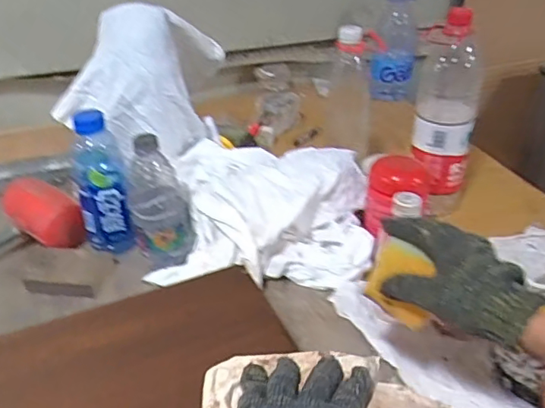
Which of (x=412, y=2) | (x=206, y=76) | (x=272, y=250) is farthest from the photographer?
(x=412, y=2)

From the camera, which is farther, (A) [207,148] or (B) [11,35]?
(B) [11,35]

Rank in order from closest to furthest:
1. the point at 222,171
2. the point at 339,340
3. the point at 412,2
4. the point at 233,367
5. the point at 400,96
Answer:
1. the point at 233,367
2. the point at 339,340
3. the point at 222,171
4. the point at 412,2
5. the point at 400,96

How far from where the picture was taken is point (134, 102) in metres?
0.772

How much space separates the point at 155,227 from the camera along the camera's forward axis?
0.692 metres

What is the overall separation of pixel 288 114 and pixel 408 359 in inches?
22.92

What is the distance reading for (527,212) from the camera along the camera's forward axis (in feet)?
2.749

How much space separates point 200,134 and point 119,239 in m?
0.215

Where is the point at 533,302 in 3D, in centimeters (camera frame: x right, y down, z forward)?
(20.1, 7.6, 40.9)

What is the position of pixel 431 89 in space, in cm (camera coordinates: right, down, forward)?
(21.9, -15.8, 73.3)

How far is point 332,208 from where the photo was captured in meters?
0.731

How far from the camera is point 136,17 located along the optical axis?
0.758 meters

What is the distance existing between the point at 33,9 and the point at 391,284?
3.109 feet

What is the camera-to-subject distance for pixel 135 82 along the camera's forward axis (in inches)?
30.04

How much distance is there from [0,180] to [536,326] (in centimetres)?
82.8

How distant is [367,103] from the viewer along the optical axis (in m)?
1.144

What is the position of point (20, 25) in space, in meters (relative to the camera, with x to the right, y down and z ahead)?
(-0.511, -0.363, 1.082)

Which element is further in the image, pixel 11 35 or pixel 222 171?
pixel 11 35

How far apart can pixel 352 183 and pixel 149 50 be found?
350 millimetres

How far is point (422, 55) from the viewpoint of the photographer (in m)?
1.172

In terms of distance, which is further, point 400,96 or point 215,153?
point 400,96

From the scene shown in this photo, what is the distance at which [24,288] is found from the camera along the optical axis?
0.684 m

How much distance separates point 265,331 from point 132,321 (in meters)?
0.135
